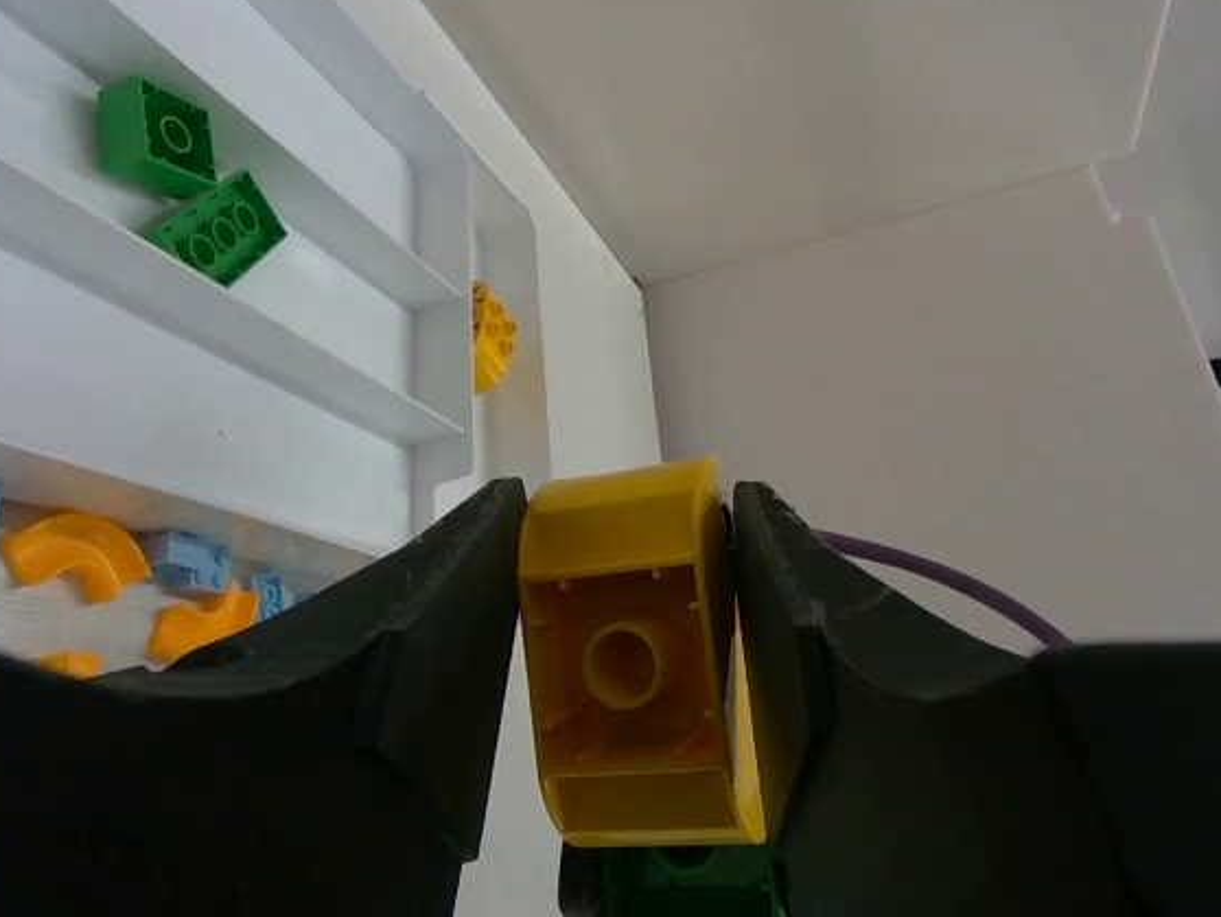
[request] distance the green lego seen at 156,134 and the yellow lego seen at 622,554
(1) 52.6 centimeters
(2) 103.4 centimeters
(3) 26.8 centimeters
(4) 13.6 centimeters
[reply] 3
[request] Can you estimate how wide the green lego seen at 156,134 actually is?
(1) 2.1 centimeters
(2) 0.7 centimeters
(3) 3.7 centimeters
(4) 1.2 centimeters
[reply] 3
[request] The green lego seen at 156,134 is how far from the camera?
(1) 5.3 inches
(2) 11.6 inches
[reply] 2
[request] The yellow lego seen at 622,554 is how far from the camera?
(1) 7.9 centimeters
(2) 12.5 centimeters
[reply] 2
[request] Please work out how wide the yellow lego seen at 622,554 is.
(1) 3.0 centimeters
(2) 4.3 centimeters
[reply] 1
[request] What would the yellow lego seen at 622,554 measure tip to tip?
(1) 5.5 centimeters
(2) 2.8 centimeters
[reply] 1
